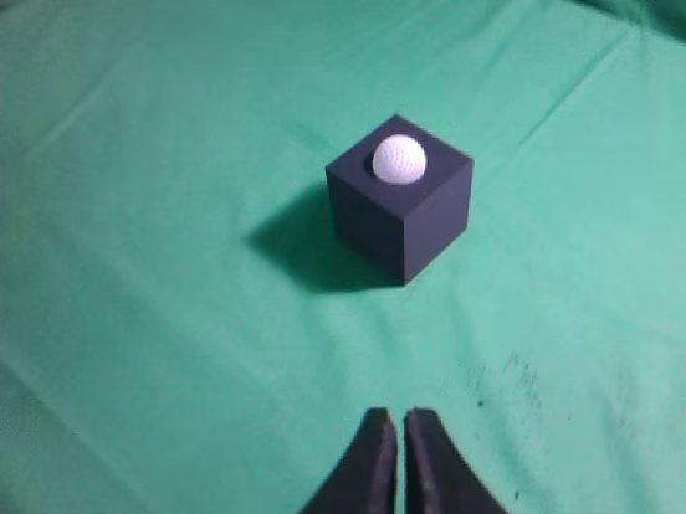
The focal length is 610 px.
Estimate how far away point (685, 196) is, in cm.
54.3
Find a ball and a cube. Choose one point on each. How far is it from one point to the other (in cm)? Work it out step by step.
Ball: at (398, 160), depth ~ 44.2 cm
Cube: at (400, 205), depth ~ 43.2 cm
Offset across the image ~ 3.4 cm
Depth offset = 44.2 - 43.2 = 1.0 cm
Total distance = sqrt(offset across the image**2 + depth offset**2) = sqrt(3.4**2 + 1.0**2) = 3.5 cm
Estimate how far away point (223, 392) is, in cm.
43.1
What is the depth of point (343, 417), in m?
0.420
